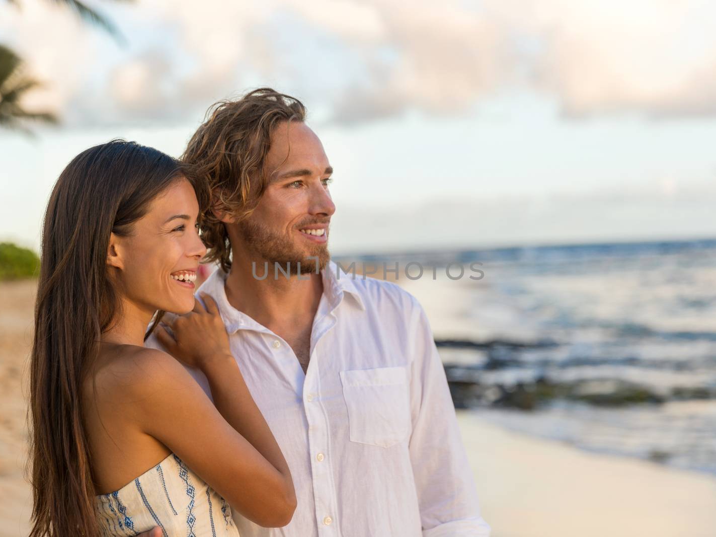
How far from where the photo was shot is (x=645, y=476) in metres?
6.58

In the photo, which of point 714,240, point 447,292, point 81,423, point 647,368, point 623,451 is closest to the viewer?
point 81,423

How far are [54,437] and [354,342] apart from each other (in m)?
1.00

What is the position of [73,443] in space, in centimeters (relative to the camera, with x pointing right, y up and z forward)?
(-75, -46, 204)

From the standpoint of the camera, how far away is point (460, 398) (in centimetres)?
992

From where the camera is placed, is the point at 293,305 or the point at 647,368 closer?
the point at 293,305

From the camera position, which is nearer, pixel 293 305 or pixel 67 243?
pixel 67 243

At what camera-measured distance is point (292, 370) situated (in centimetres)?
255

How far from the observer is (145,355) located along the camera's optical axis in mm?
2037

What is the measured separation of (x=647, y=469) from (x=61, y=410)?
599 centimetres

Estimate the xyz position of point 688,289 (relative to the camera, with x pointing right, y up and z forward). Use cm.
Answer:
(1056, -66, 2450)

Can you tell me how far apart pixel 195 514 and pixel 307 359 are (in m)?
0.70

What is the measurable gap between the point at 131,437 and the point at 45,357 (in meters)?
0.34

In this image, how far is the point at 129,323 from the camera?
2238 millimetres

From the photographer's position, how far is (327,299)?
8.99 feet

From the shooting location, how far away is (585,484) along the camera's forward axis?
637cm

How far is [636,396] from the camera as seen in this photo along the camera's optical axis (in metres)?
9.88

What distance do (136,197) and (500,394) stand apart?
851cm

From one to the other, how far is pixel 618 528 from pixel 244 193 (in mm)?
4148

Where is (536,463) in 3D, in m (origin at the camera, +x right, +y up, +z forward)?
(1.61, -1.76, 6.95)

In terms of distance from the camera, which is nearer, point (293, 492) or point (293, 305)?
point (293, 492)

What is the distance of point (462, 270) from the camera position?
32.9 m

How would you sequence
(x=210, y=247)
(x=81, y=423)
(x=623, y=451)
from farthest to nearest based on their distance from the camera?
(x=623, y=451) → (x=210, y=247) → (x=81, y=423)
